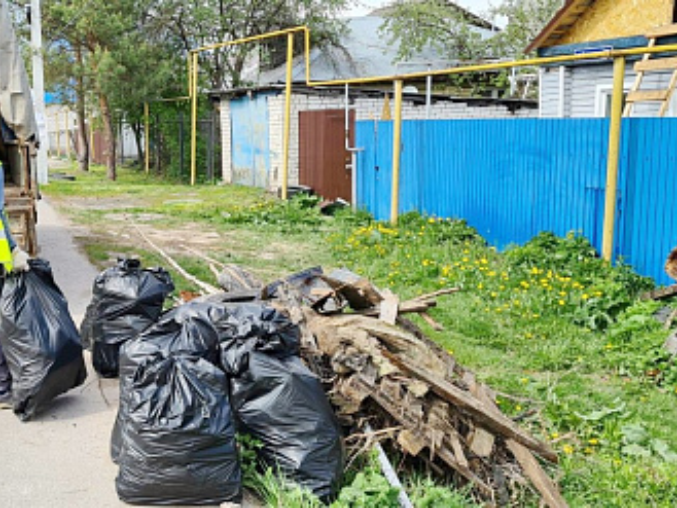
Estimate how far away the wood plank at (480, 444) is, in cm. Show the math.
Endpoints: (480, 427), (480, 457)
Real size ≈ 14.4 cm
Apparent size = 457 - 427 = 30 px
Focal length ≈ 820 px
Depth = focal length · real size / apparent size = 820 · 14.4 / 30 = 393.6 cm
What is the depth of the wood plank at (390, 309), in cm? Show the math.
Endpoints: (390, 290), (386, 323)
Real size ≈ 20.4 cm
Apparent size = √((390 - 386)² + (323 - 290)²) = 33 px
Depth = focal length · real size / apparent size = 820 · 20.4 / 33 = 506.9 cm
